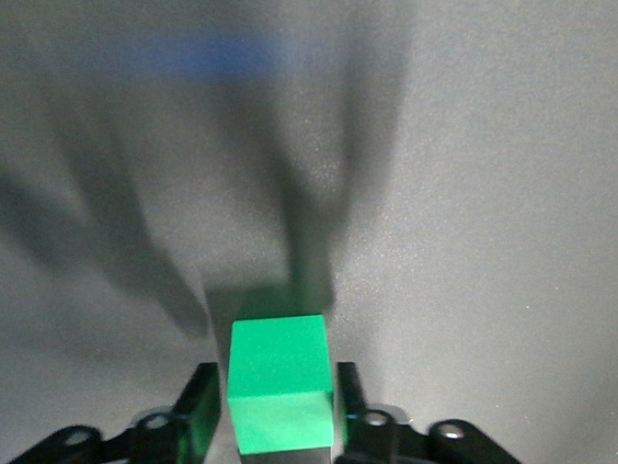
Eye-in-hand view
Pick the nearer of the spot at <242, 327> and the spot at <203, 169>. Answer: Weighing the spot at <242, 327> against the spot at <203, 169> for camera distance, the nearer is the spot at <203, 169>.
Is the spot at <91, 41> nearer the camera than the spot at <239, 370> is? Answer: Yes.
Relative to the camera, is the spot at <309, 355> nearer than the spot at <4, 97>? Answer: No.
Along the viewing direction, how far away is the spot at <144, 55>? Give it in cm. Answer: From the lens, the spot at <144, 55> is about 10.3 cm away.
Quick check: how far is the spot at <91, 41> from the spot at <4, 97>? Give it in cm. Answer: From the spot at <91, 41> to the spot at <4, 97> it is 2.8 cm.
